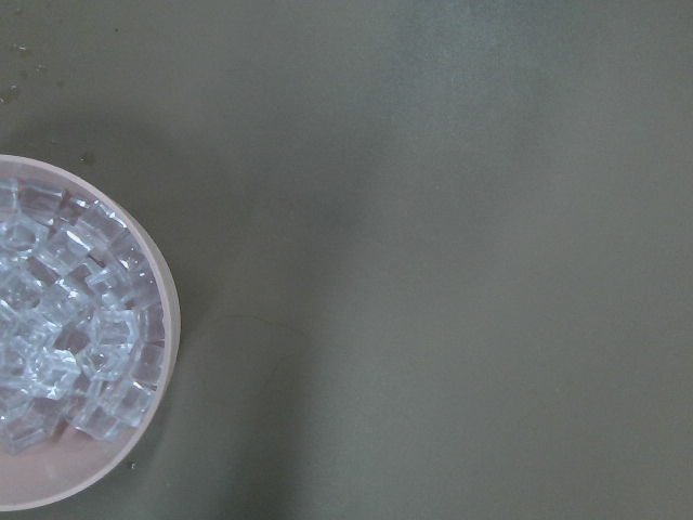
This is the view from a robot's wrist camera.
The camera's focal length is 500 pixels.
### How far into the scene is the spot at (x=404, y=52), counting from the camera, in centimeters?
36.6 centimeters, roughly.

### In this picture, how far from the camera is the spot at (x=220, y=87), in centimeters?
That's 36.7 centimeters.

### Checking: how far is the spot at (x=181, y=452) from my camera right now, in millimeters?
Close to 374 millimeters.

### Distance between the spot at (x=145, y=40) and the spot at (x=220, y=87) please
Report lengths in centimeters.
Around 6.5 centimeters, point to point.

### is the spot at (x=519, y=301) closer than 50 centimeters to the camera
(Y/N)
Y.

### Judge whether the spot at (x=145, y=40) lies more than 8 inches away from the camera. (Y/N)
Y.

